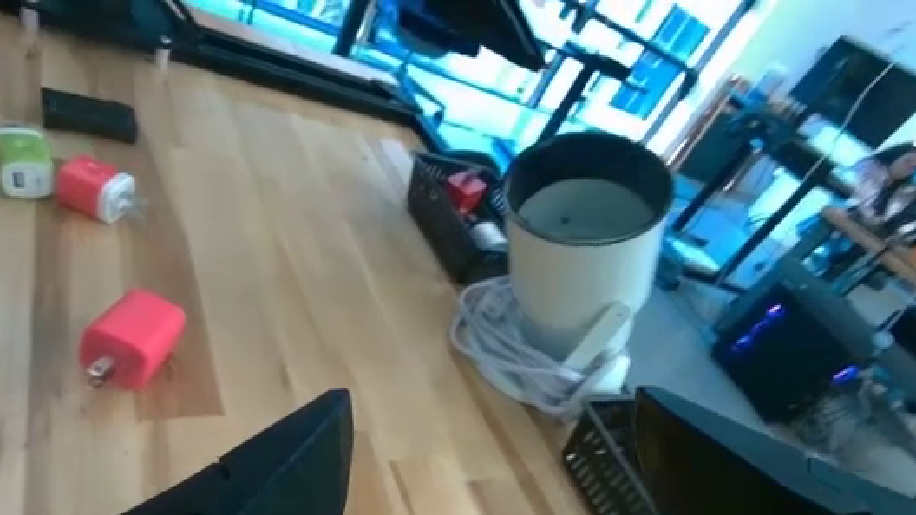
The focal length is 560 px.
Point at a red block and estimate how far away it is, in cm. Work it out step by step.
Pixel: (130, 338)
Opposite edges: (95, 383), (161, 299)
Size in the image = sqrt((161 - 95)^2 + (383 - 299)^2) = 107 px
Actual size: about 5.2 cm
Distance from the camera = focal length * actual size / size in the image = 560 * 5.2 / 107 = 27.2 cm
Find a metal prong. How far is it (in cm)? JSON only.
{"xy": [99, 371], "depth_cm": 27.2}
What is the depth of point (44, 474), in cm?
24.1
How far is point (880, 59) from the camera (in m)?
2.52
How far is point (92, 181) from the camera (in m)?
0.35
